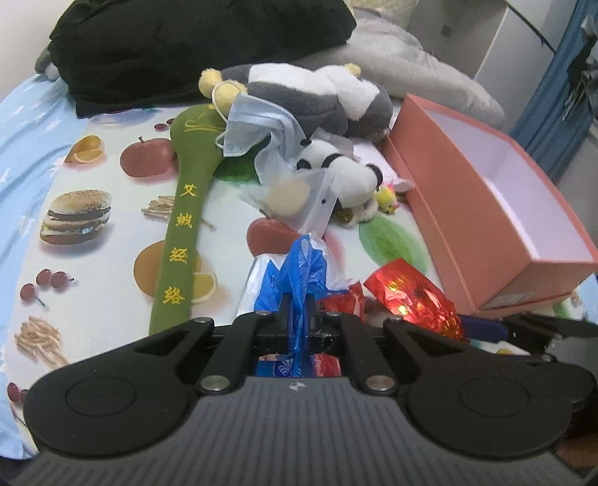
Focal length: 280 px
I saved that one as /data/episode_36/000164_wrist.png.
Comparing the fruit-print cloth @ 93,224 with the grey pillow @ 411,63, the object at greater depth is the grey pillow.
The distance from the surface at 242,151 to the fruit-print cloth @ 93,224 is 19.5 cm.
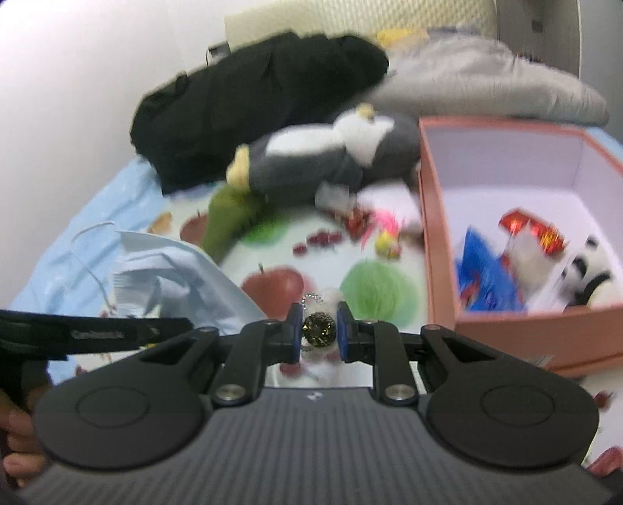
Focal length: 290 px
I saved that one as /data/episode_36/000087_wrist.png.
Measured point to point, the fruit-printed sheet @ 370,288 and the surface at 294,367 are 12.6 cm apart.
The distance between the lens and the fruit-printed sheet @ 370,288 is 32.8 cm.
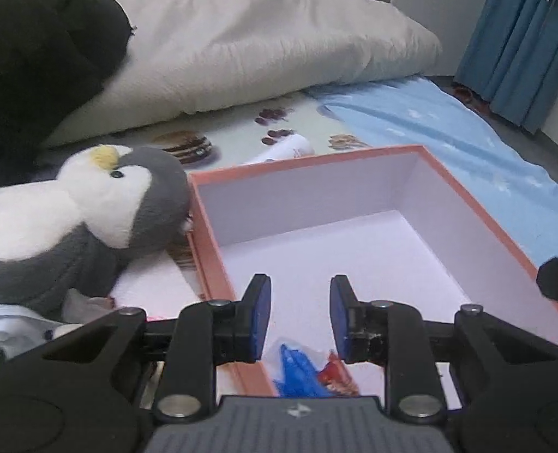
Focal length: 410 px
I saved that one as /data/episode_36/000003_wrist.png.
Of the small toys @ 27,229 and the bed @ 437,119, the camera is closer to the small toys.
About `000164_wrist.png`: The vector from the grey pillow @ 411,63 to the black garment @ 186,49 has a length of 56.7 cm.
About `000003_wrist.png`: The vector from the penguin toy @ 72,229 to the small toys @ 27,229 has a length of 4.8 cm.
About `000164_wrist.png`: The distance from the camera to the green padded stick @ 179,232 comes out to 23.4 cm.
